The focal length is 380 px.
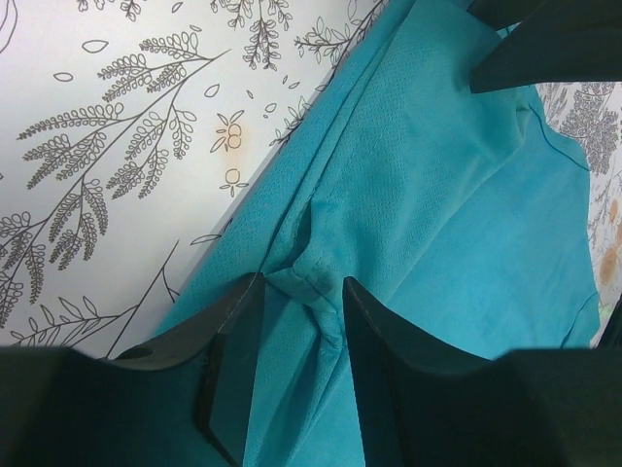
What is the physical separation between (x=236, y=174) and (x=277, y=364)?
0.261ft

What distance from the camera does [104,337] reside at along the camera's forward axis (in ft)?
0.410

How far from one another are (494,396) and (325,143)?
0.421 ft

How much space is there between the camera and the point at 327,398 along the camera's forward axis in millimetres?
170

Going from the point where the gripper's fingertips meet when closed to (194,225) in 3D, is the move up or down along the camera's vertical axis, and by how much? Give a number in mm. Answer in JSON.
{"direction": "up", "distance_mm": 22}

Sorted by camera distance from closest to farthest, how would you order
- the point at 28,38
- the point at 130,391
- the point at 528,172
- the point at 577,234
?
1. the point at 130,391
2. the point at 28,38
3. the point at 528,172
4. the point at 577,234

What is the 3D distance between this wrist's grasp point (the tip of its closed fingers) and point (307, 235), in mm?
19

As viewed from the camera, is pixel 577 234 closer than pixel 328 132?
No

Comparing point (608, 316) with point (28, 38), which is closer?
point (28, 38)

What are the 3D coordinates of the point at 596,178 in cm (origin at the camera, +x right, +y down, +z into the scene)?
(25.5, -5.1, 32.8)

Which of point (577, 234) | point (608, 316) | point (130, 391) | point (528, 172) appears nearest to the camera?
point (130, 391)

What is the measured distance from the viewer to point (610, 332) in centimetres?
40.9

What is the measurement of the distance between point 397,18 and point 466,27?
32mm

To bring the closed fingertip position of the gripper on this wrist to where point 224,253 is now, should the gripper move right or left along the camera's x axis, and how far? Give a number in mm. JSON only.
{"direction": "left", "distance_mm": 27}

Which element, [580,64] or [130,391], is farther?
[580,64]

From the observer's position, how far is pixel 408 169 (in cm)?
16.7

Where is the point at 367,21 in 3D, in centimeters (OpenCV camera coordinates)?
(2.8, -9.4, 16.5)

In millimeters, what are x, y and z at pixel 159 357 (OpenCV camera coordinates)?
(-26, 22, 69)

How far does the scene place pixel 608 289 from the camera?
38.9cm

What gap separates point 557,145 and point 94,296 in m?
0.295

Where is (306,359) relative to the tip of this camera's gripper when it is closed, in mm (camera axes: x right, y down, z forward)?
(3, 35, 17)

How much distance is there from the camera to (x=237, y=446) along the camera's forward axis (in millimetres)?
101

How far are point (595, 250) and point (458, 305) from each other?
215mm

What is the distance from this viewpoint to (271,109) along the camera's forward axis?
146mm

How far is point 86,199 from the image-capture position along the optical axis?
0.116 meters

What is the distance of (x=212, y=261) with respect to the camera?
13.9 centimetres
